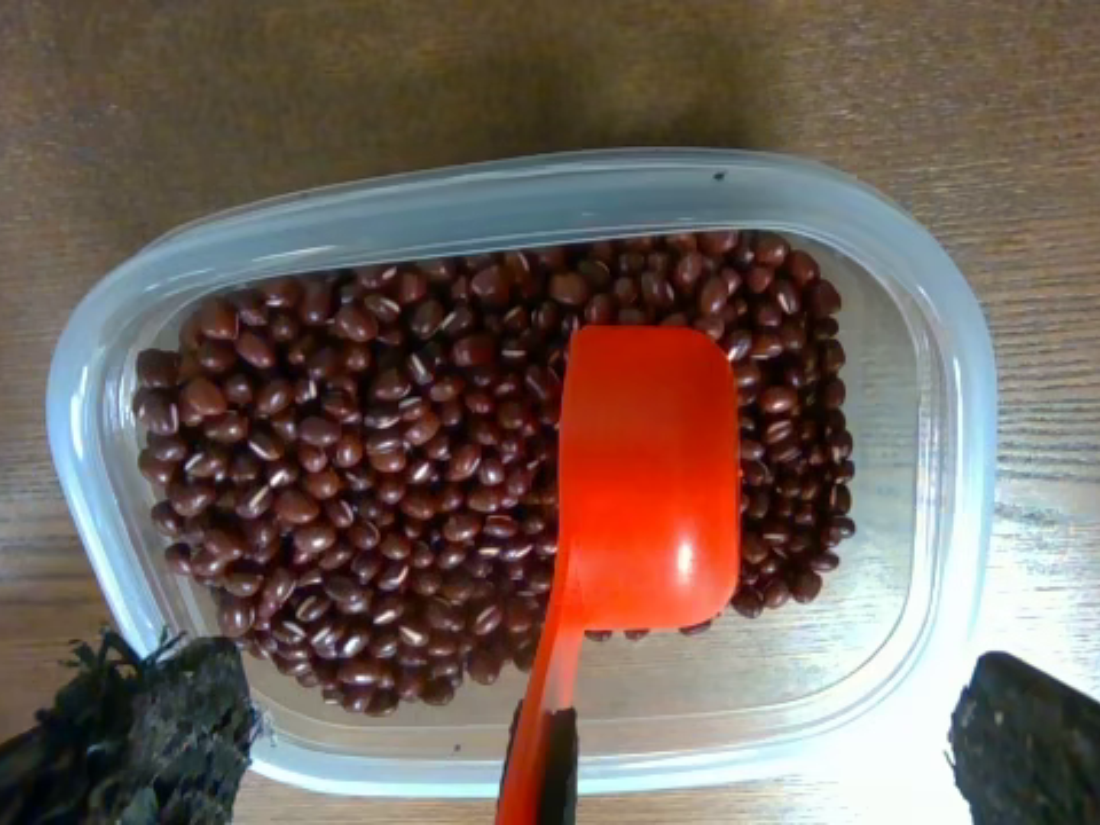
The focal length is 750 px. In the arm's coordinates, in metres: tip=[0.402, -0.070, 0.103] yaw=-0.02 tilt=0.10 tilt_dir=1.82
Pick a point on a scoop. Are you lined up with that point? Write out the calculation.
Scoop: pixel (647, 571)
Where the gripper would land: (617, 554)
Gap right in the image ~ 0.005 m
Gap up in the image ~ -0.003 m
Image right, in the arm's axes = (cos(yaw), sin(yaw)) = (cos(-0.02), sin(-0.02)) = (1.000, -0.020)
Image up, in the arm's axes = (-sin(yaw), cos(yaw)) = (0.020, 1.000)
Move = gap right * image right + gap up * image up = 0.005 * (1.000, -0.020) + (-0.003) * (0.020, 1.000) = (0.005, -0.003) m
Target = tip + move = (0.402, -0.070) + (0.005, -0.003) = (0.407, -0.073) m
Length of the move = sqrt(0.005**2 + (-0.003)**2) = 0.006 m
Lined up (within 0.02 m)? 0.006 < 0.02, so yes
